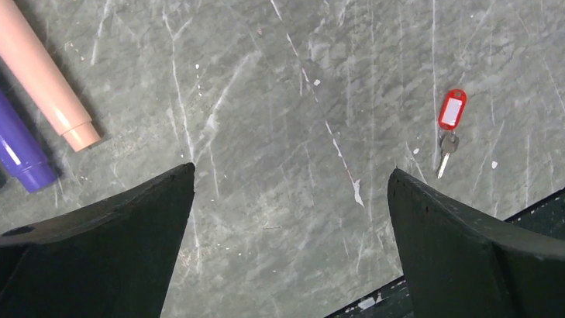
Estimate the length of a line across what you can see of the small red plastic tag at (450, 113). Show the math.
Physical size: about 4.8 cm
Endpoints: (445, 129), (459, 89)
Size in pixels = sqrt((459 - 445)^2 + (129 - 89)^2) = 42 px
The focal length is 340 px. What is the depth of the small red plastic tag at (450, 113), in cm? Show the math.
Distance from the camera = focal length * physical size / size in pixels = 340 * 4.8 / 42 = 38.9 cm
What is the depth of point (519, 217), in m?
0.42
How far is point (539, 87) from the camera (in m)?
0.41
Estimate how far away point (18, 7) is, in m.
0.32
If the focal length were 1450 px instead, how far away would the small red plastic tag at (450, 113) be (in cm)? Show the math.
Distance from the camera = focal length * physical size / size in pixels = 1450 * 4.8 / 42 = 165.7 cm
